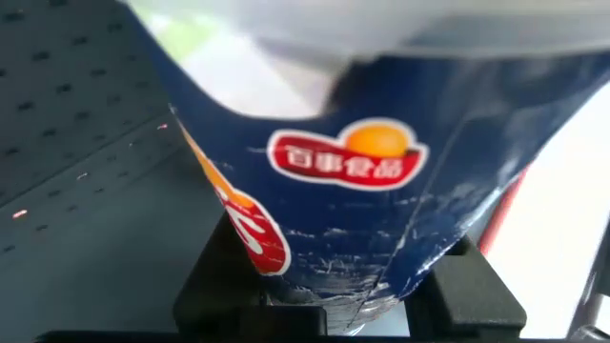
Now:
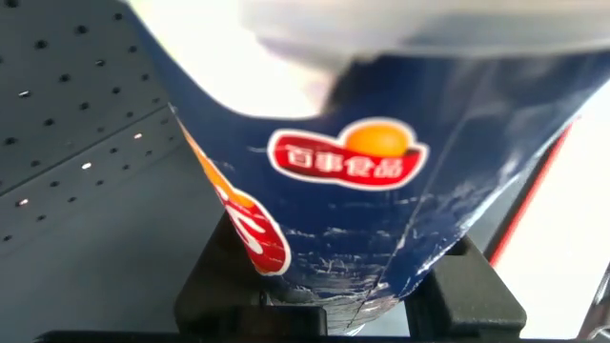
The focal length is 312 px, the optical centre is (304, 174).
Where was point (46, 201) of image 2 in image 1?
[45, 211]
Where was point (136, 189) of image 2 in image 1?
[135, 196]
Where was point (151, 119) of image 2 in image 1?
[148, 126]
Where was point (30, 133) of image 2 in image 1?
[29, 144]
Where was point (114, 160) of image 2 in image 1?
[112, 168]
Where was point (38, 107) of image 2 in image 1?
[37, 117]
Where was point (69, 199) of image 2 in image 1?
[68, 208]
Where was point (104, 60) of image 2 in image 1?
[104, 69]
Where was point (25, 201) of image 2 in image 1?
[23, 212]
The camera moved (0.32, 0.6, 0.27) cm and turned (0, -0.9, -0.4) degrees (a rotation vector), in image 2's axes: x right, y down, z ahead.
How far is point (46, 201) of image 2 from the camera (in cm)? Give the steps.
Match in image 1: (45, 211)
Lens distortion: small
Corrected for the turn = (45, 211) rotated by (0, 0.9, 0.4) degrees = (53, 209)
Shift in y = 209 − 201 = 8 px, too small to triangulate
Estimated depth ≈ 25.5 cm
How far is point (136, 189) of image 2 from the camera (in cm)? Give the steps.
Match in image 1: (135, 196)
Lens distortion: small
Corrected for the turn = (135, 196) rotated by (0, 0.9, 0.4) degrees = (141, 195)
Shift in y = 195 − 189 = 6 px, too small to triangulate
Estimated depth ≈ 30.3 cm
